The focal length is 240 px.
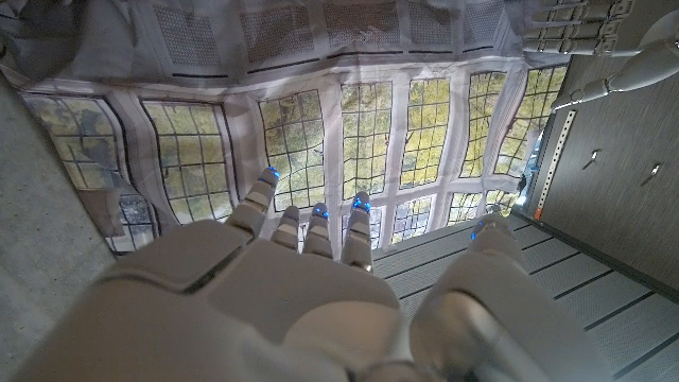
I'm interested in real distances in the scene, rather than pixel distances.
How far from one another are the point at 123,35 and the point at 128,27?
2.1 cm

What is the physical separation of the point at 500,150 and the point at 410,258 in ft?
3.918

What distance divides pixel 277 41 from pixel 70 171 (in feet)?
1.883

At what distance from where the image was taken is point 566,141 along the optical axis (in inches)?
71.64

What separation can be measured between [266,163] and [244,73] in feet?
0.710

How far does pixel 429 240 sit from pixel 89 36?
2.240m

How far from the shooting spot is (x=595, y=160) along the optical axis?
166.2 cm

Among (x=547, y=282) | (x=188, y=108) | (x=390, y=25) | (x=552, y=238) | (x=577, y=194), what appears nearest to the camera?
(x=188, y=108)

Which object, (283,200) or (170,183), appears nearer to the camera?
(170,183)

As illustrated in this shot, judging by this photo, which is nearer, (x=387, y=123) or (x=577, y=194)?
(x=387, y=123)

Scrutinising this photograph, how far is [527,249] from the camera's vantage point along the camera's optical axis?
193.4 centimetres

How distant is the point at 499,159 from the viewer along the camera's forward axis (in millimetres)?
1040

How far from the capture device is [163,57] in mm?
550

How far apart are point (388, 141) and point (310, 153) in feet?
0.856

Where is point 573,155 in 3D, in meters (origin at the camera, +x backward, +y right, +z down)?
(-1.785, 1.741, -0.307)

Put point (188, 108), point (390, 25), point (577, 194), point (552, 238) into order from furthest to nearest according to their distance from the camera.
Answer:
point (552, 238), point (577, 194), point (390, 25), point (188, 108)

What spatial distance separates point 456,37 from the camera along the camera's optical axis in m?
0.754

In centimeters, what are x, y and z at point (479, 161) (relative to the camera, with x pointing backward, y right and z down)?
(-98.2, 56.4, -14.4)

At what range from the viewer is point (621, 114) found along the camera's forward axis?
58.96 inches

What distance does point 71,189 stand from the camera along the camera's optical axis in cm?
57.8

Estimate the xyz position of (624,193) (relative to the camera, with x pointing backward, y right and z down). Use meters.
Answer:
(-1.551, 1.847, -0.034)

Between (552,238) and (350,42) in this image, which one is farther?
(552,238)

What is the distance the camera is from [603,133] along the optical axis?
159.9cm
